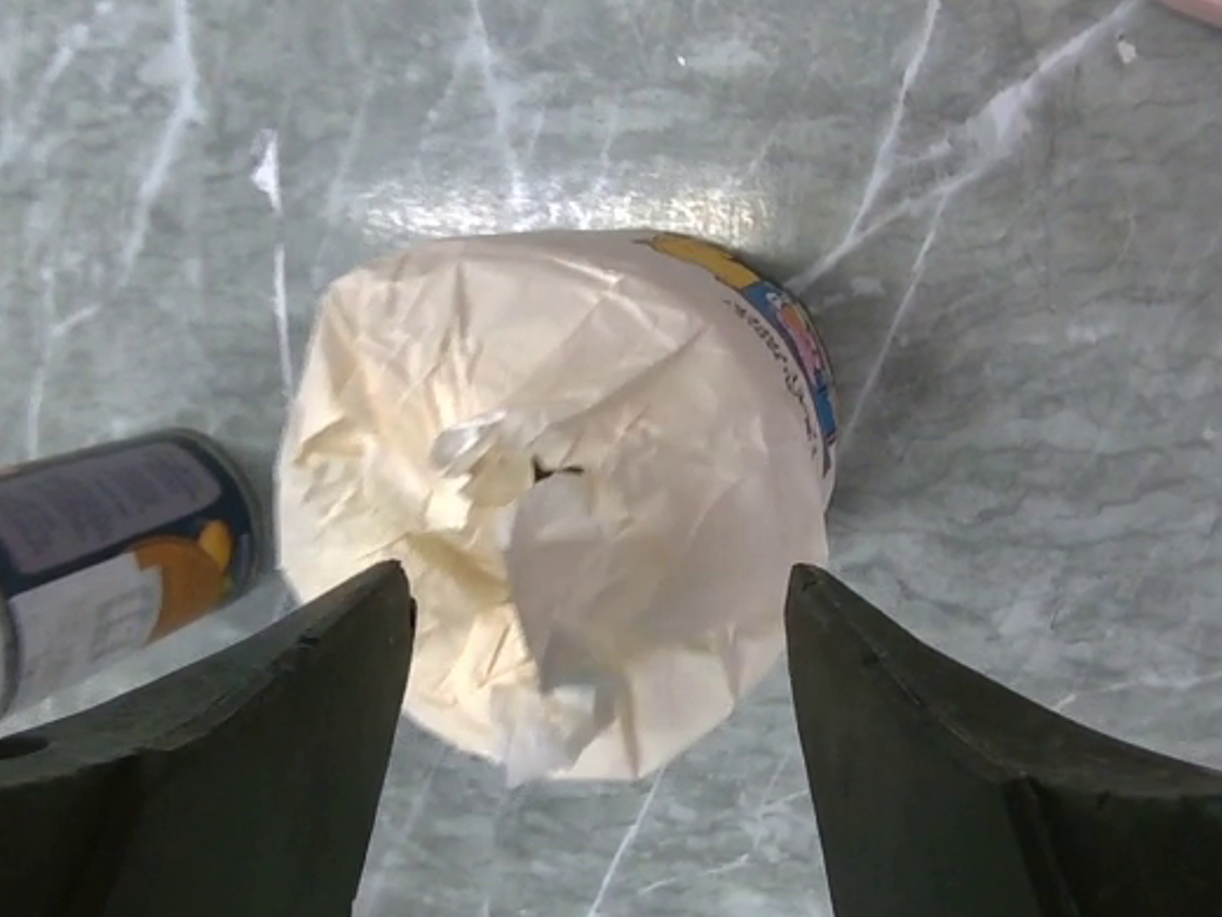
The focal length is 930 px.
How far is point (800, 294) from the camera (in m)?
0.267
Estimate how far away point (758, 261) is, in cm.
26.9
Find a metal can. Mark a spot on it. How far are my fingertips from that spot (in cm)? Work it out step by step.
Where the fingertips would meet: at (594, 587), depth ≈ 14.9 cm
Metal can: at (12, 578), depth ≈ 25.3 cm
Forward = object depth - fingertip depth = 25.3 - 14.9 = 10.4 cm
Right of the fingertips ≈ -16.5 cm
Down from the fingertips ≈ 1.1 cm
Distance = √(forward² + right² + down²) = √(10.4² + (-16.5)² + 1.1²) = 19.5 cm
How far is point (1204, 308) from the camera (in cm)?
23.6
